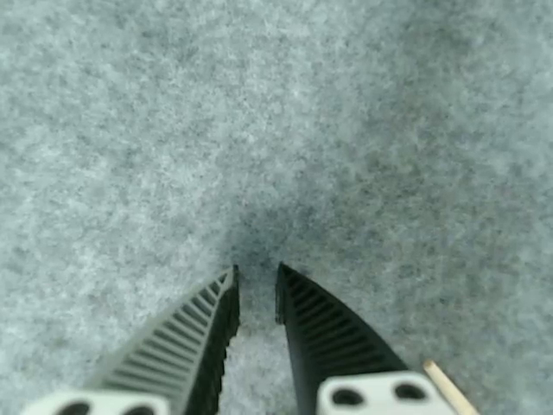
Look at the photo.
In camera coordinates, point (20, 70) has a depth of 10 centimeters.
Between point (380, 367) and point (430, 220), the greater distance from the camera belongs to point (430, 220).
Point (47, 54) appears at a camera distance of 10 centimeters.
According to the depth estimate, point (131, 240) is 12 centimeters from the camera.
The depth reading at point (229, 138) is 11 centimeters.
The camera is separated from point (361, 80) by 11 centimeters.
